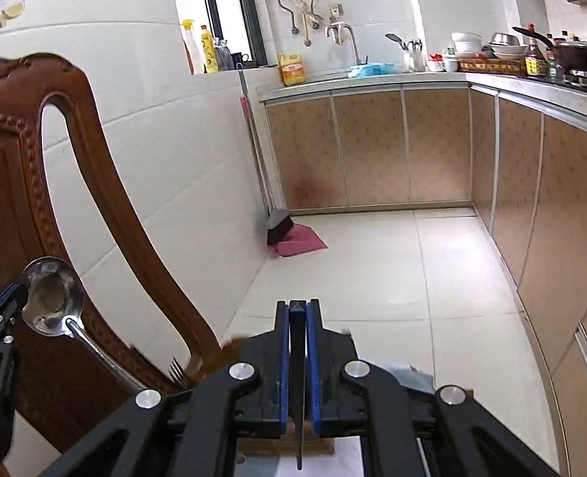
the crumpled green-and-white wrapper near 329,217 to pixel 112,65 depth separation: Not in frame.
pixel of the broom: 274,217
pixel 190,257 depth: 1024 millimeters.
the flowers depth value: Not in the image.
